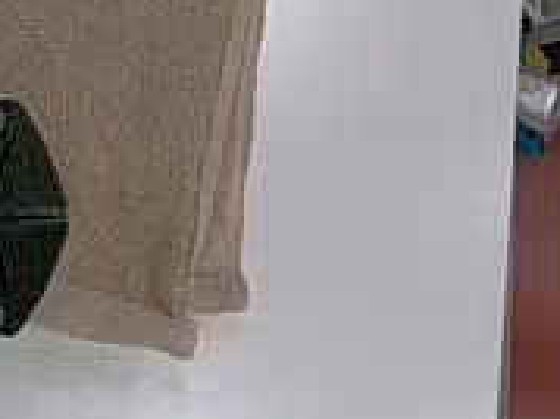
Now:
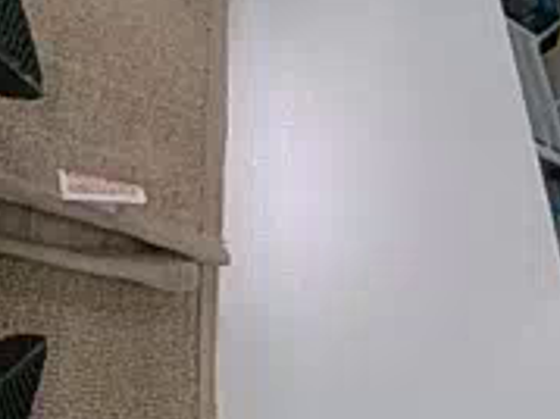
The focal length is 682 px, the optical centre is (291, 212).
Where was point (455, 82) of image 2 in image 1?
out of view
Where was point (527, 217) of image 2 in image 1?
out of view
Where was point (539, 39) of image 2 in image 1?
out of view
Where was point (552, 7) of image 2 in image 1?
out of view
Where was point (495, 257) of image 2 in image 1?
out of view
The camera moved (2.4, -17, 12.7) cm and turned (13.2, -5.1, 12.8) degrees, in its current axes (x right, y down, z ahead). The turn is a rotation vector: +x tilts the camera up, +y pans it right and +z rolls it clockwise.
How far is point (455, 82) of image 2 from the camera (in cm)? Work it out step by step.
Same point in image 1: out of view, so can't triangulate
Depth ≈ 44.9 cm
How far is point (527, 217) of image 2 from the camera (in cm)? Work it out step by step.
Same point in image 1: out of view, so can't triangulate
Depth ≈ 43.6 cm
